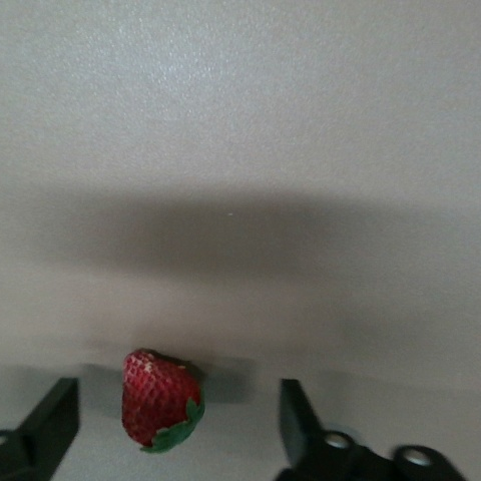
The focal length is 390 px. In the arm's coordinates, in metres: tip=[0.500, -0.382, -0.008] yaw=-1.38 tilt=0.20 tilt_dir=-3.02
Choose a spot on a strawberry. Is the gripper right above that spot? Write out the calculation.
Strawberry: pixel (163, 406)
Spot straight below the gripper: (179, 391)
Offset right in the picture ≈ -0.004 m
Offset up in the picture ≈ 0.011 m (measured in the arm's xy plane; from this camera angle, the point appears below the landing spot)
Picture right, in the arm's axes = (cos(yaw), sin(yaw)) = (cos(-1.38), sin(-1.38)) = (0.190, -0.982)
Picture up, in the arm's axes = (-sin(yaw), cos(yaw)) = (0.982, 0.190)
Move = offset right * picture right + offset up * picture up = -0.004 * (0.190, -0.982) + 0.011 * (0.982, 0.190) = (0.010, 0.006) m
New position = tip + move = (0.500, -0.382) + (0.010, 0.006) = (0.510, -0.376) m
Length of the move = sqrt(0.010^2 + 0.006^2) = 0.012 m
Lined up (within 0.02 m)? 0.012 < 0.02, so yes
